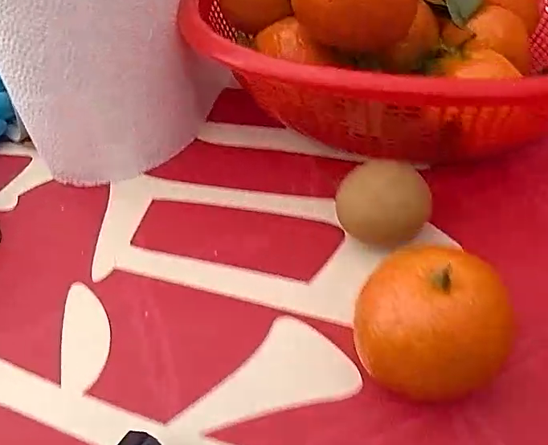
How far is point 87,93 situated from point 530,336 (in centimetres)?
15.7

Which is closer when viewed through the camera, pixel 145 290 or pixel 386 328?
pixel 386 328

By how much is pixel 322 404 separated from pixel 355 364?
1.4cm

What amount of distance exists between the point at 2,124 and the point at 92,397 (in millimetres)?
154

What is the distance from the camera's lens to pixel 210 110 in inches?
8.02

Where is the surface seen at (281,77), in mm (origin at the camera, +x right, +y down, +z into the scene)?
(1, -37, 124)

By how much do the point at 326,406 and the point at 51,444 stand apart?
7.8 cm

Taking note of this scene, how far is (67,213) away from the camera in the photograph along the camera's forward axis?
0.582 ft

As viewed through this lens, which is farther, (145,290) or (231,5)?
(231,5)

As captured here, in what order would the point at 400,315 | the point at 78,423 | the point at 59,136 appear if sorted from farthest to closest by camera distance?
the point at 59,136
the point at 78,423
the point at 400,315

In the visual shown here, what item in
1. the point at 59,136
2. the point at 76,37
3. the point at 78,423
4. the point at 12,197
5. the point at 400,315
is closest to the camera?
the point at 400,315

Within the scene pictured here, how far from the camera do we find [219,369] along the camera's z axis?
0.126 m

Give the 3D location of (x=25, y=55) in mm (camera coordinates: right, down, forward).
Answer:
(-84, -57, 144)

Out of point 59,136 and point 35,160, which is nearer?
point 59,136

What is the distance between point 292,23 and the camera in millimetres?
166

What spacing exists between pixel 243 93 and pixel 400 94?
0.355 feet

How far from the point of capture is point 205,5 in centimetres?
17.2

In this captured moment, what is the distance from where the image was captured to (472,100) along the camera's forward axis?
0.112m

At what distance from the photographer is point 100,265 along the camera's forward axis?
0.157 meters

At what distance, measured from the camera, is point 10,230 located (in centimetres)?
17.8

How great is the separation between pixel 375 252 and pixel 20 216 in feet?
0.456

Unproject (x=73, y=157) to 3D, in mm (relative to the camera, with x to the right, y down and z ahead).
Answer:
(-76, -26, 177)

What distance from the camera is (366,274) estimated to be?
0.139 m
